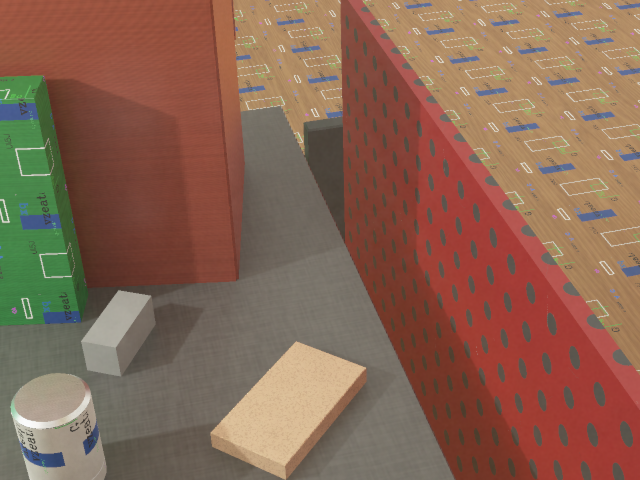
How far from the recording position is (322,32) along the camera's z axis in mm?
3951

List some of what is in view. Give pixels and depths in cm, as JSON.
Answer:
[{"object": "block", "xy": [118, 333], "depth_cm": 115.3}]

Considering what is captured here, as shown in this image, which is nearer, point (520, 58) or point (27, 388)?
point (27, 388)

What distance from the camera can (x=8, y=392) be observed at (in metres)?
1.142

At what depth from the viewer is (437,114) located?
49.62 inches

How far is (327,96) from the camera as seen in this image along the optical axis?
3517mm

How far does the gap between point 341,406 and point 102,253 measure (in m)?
0.369

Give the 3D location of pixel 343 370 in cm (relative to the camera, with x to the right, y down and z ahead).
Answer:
(2.5, 14.1, 112.3)

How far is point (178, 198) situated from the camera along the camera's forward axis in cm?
122.2

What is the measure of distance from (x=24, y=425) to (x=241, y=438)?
21.6cm

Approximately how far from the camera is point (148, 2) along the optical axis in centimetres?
108.3

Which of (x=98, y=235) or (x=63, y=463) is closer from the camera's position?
(x=63, y=463)

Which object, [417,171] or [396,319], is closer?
[417,171]

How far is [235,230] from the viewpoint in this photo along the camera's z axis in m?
1.279

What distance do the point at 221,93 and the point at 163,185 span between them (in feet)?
0.445

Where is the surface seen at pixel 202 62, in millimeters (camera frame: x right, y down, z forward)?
(-127, -192, 1124)

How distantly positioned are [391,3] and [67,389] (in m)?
3.403

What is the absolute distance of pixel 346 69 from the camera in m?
1.646
